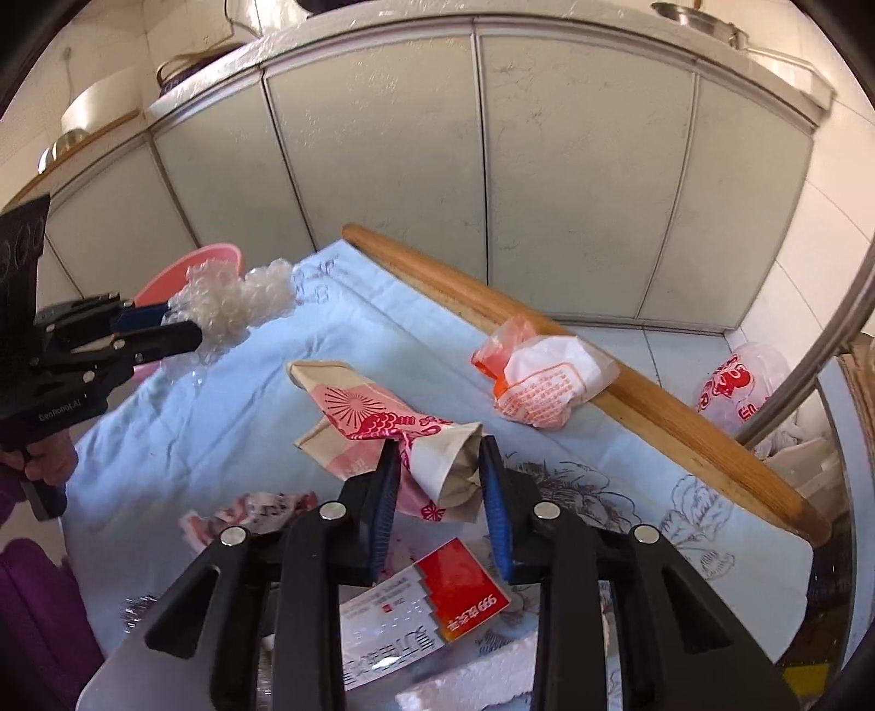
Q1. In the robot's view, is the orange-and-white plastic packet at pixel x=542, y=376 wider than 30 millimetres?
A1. Yep

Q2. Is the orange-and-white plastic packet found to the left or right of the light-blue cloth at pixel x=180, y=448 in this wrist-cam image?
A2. Right

